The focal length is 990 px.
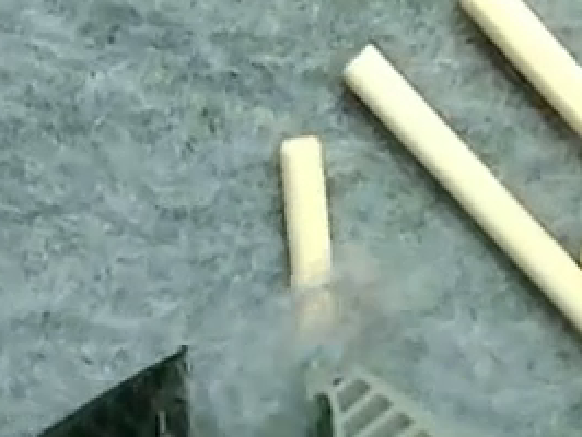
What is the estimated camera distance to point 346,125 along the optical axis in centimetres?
13.4

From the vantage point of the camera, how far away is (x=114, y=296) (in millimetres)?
137

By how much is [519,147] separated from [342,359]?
38 mm

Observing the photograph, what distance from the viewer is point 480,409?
142 millimetres

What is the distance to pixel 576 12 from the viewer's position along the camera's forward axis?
0.133 metres

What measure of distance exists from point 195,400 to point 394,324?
0.098 feet

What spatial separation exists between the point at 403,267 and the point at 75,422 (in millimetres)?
51

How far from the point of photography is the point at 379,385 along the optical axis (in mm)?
124

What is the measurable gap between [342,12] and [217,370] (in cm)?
5.2

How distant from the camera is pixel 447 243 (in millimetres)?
138

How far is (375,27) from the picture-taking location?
13.2cm

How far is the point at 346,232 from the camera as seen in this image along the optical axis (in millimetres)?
137

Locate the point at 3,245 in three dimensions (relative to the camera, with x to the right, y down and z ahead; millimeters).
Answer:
(-40, 4, 136)

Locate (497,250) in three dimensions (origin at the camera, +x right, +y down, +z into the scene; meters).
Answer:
(0.028, 0.004, 0.138)

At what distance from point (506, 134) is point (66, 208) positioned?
0.061 m

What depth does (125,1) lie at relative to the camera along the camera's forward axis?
0.131 m

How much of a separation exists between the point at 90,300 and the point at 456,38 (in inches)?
2.42

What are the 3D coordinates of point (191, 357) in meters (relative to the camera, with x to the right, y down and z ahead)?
(-0.014, 0.020, 0.138)
